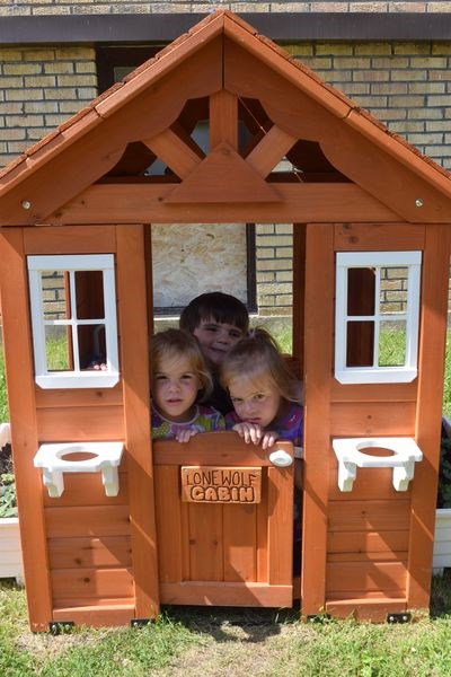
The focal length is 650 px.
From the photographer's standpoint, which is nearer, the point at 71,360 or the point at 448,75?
the point at 71,360

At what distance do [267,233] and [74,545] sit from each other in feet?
14.2

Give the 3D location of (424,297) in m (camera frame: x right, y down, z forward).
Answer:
(0.77, -0.16, 2.52)

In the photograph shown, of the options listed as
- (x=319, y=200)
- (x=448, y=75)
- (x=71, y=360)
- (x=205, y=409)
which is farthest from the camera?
(x=448, y=75)

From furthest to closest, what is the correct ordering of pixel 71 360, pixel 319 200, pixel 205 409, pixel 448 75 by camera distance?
pixel 448 75 → pixel 71 360 → pixel 205 409 → pixel 319 200

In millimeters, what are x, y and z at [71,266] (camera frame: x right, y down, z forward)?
(-578, -269, 2449)

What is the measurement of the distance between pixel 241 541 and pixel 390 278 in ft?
14.1

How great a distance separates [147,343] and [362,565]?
4.36 feet

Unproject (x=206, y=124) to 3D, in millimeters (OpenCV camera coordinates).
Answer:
(-186, -2136, 6516)

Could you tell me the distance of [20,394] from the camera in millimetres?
2549

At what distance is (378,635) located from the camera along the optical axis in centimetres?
272

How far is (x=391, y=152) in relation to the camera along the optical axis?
2312 mm

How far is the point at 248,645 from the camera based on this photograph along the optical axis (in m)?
2.67

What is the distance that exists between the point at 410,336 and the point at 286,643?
1354mm

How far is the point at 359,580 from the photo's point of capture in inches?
110

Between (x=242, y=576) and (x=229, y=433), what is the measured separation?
0.66m

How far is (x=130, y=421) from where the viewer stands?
8.51 feet

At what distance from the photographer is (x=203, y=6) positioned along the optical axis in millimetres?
5914

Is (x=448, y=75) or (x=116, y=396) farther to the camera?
(x=448, y=75)

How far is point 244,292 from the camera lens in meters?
6.91

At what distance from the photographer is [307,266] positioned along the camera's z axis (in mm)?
2488

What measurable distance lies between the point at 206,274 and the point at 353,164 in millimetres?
4598

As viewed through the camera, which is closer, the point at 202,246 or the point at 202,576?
the point at 202,576
